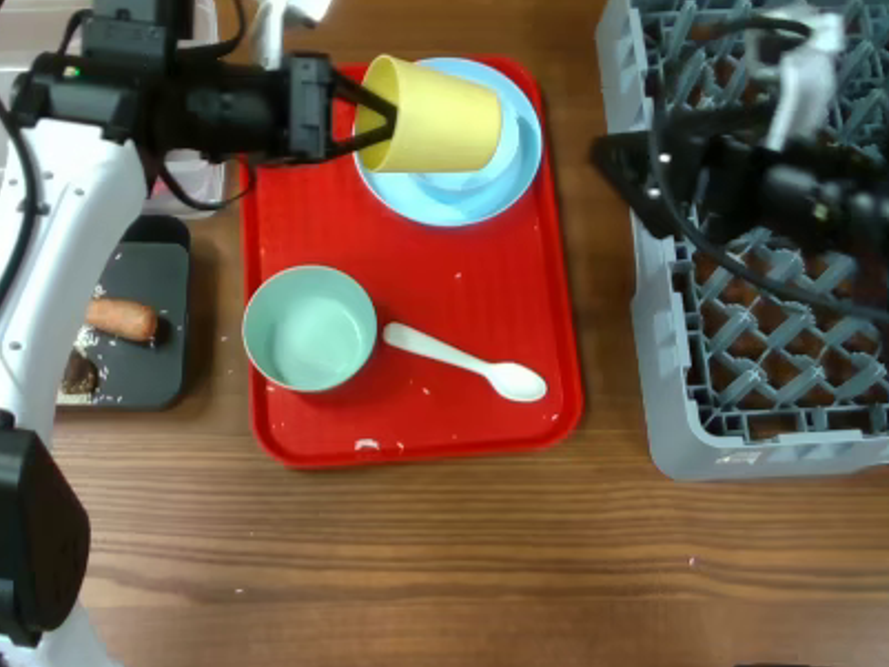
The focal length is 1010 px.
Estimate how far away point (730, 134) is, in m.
0.573
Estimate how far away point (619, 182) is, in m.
0.621
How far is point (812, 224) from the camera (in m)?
0.578
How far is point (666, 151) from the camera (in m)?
0.581
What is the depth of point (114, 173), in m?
0.522
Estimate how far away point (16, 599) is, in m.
0.471
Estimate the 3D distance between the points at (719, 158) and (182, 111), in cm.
31.1
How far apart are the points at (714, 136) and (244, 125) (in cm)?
28.6
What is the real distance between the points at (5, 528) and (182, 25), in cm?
32.7
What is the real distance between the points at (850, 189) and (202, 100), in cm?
38.3
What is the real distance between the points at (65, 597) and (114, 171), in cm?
21.6
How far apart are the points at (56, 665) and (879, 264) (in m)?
0.486
